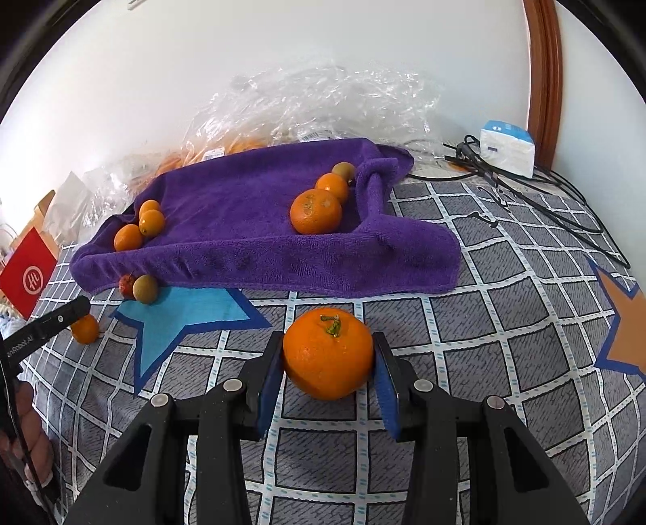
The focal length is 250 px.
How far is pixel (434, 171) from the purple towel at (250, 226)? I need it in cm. 22.8cm.
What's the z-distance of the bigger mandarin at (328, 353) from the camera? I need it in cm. 9.1cm.
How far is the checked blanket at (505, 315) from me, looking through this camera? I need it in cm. 12.5cm.
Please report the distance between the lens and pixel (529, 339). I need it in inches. 4.3in.
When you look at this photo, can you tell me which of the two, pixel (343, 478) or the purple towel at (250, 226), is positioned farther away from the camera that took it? The purple towel at (250, 226).
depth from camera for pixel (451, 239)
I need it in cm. 14.2cm.
